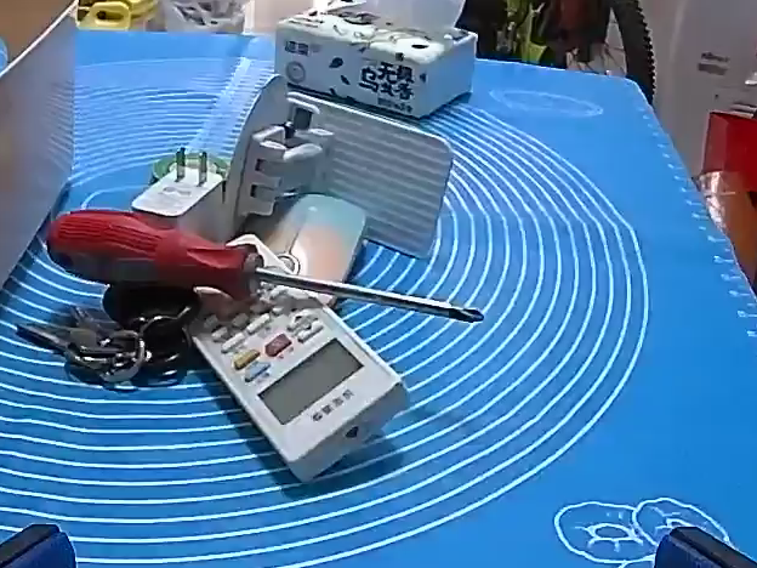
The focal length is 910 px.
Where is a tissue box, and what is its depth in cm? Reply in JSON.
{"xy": [351, 56], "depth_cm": 65.1}
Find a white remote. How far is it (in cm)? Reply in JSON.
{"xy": [283, 352], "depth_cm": 36.8}
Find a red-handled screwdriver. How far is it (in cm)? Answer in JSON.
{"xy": [94, 243], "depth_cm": 38.6}
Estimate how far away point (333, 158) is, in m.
0.500
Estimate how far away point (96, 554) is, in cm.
30.0
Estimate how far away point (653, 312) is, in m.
0.461
